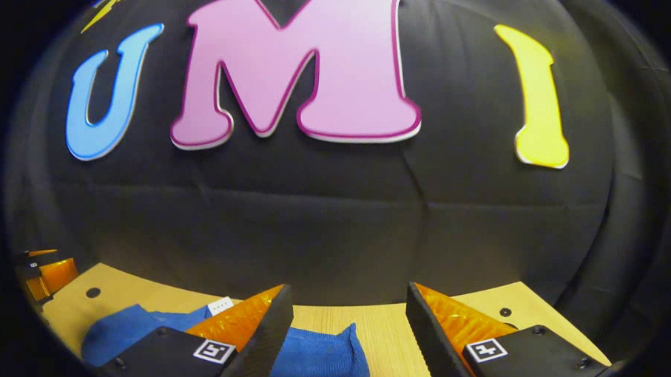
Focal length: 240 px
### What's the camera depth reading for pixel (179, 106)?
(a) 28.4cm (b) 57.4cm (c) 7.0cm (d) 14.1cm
(a) 28.4cm

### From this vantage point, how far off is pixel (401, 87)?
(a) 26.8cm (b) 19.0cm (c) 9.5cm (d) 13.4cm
(a) 26.8cm

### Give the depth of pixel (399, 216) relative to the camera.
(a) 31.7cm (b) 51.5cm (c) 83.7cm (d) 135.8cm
(a) 31.7cm

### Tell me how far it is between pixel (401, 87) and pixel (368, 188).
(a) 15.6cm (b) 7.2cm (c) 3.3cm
(a) 15.6cm

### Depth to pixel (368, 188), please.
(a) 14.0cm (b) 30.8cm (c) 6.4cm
(b) 30.8cm

